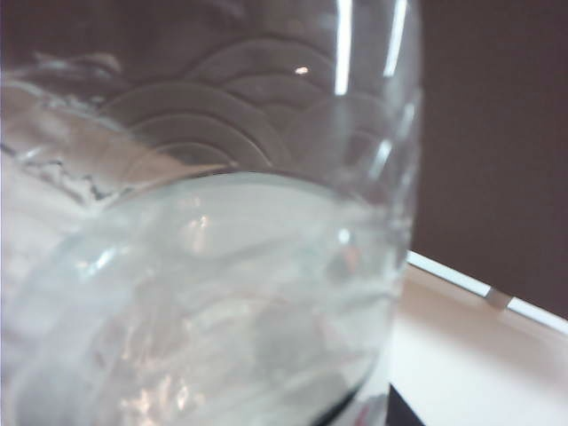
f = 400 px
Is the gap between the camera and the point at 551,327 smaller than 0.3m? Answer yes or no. no
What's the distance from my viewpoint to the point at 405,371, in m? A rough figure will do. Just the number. 0.32
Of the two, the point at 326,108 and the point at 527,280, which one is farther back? point at 326,108
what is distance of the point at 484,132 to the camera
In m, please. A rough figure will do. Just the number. 0.38
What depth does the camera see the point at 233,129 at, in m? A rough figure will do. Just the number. 0.49
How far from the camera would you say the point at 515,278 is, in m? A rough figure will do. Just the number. 0.43
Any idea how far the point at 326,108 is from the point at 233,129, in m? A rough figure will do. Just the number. 0.12
